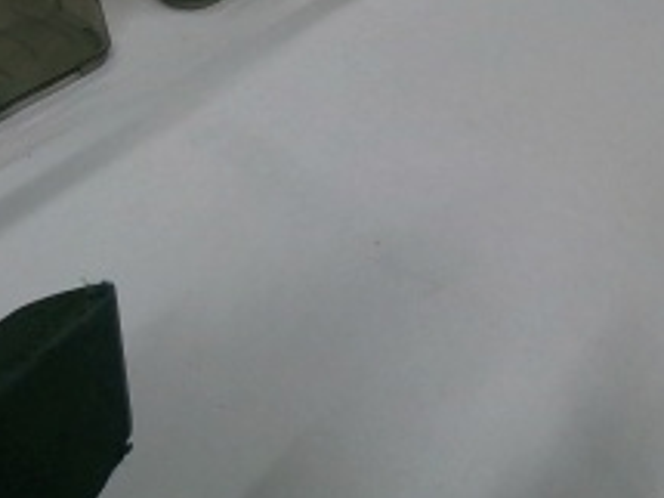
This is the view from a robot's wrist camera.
Input: Please tell me the depth of the spot at <575, 357> as seen from the camera. Use cm. Roughly is fine. Just the number.
Output: 14
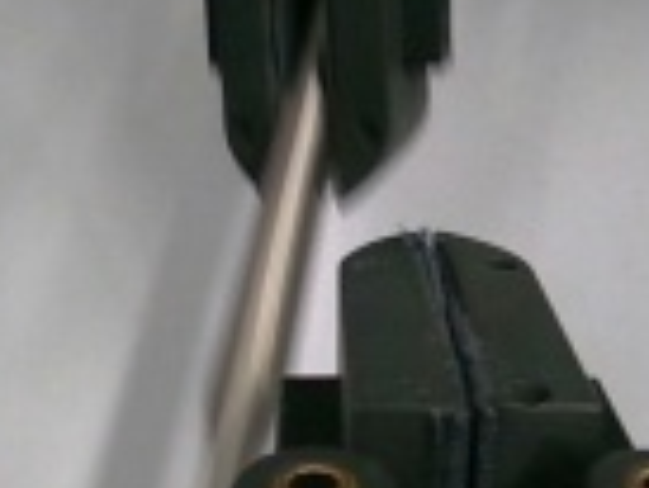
Input: Please tell me the depth of the spot at <627, 405> as seen from the camera. Use cm. Roughly is fine. Just the number.
Output: 18
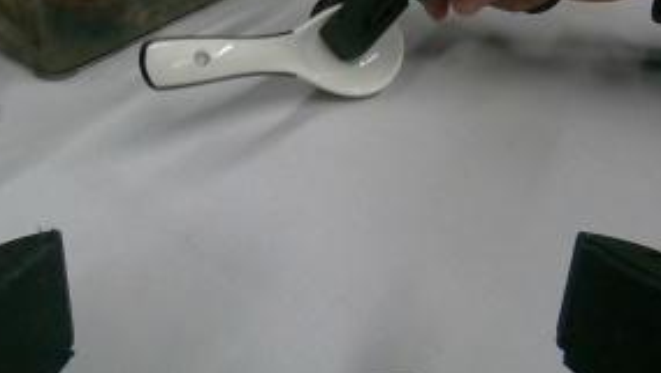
Input: Please tell me the depth of the spot at <636, 22> as seen from the camera. Use cm. Roughly is fine. Just the number.
Output: 41
